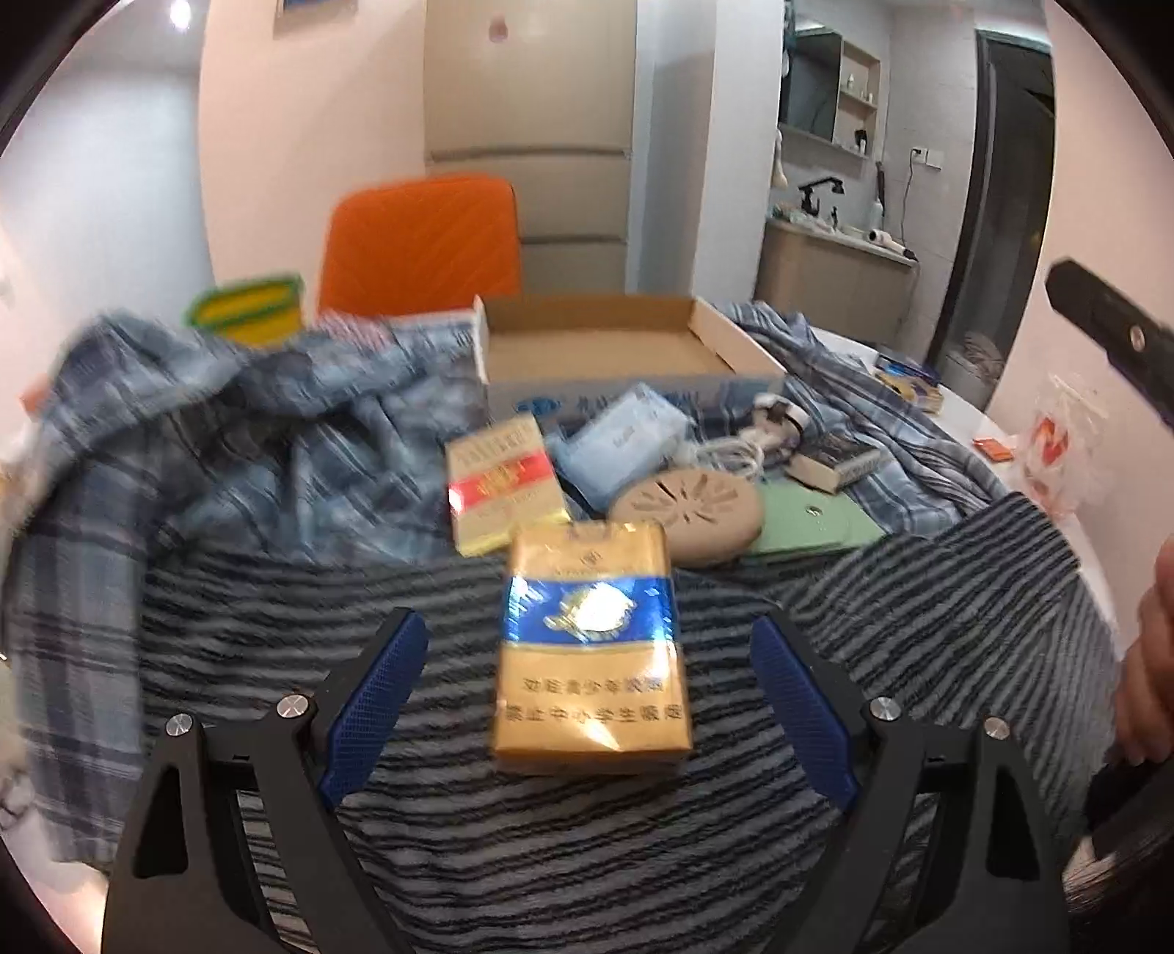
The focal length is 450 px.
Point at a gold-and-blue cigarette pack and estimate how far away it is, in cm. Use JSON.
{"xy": [591, 646], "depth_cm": 11.1}
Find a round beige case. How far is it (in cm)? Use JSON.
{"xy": [690, 514], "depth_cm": 21.7}
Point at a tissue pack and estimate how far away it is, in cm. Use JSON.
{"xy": [624, 441], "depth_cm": 25.5}
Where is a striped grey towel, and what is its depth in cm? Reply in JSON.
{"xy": [514, 845], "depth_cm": 9.5}
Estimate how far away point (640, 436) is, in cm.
25.5
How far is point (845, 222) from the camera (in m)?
1.569
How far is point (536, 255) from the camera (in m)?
1.036
